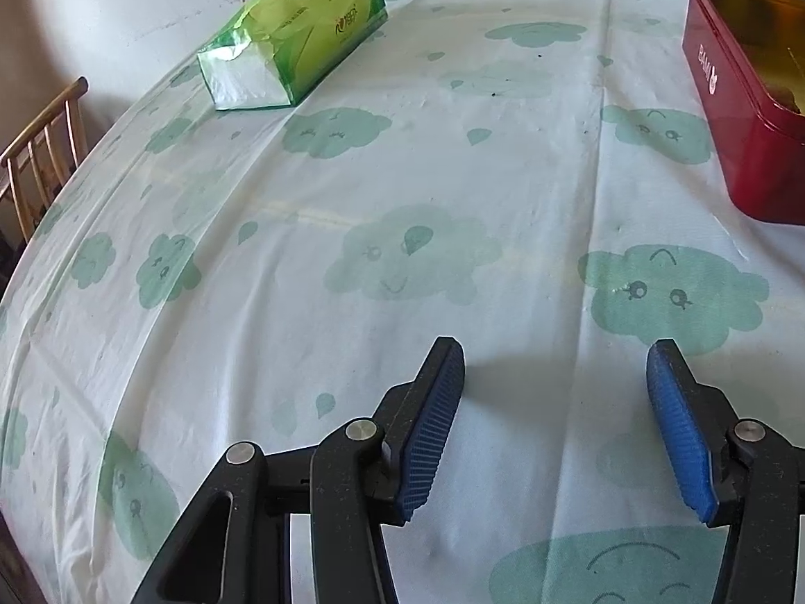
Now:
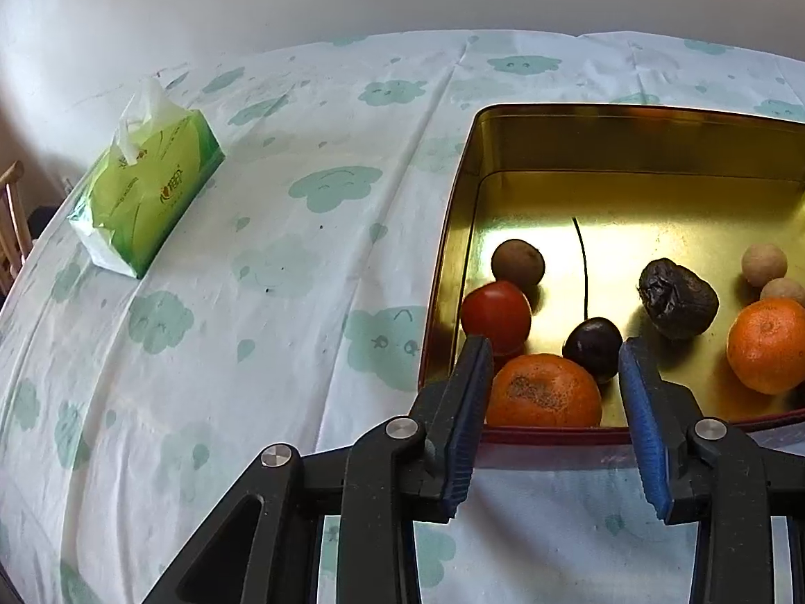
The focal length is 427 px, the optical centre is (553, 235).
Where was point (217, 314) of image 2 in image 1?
[428, 113]
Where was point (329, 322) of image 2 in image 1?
[581, 114]
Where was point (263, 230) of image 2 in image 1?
[468, 57]
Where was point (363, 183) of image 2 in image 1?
[572, 32]
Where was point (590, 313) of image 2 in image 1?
out of view
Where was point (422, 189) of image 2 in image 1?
[633, 41]
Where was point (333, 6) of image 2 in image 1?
out of view
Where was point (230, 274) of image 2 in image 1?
[437, 86]
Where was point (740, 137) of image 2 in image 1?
out of view
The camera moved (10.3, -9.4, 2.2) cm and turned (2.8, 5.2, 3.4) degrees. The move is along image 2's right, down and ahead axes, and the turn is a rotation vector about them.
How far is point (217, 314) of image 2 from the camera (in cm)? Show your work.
Same point in image 1: (428, 113)
Lens distortion: too large to triangulate
Depth by eye ≈ 18.5 cm
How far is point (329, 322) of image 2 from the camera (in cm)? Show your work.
Same point in image 1: (581, 114)
Lens distortion: too large to triangulate
Depth by eye ≈ 18.8 cm
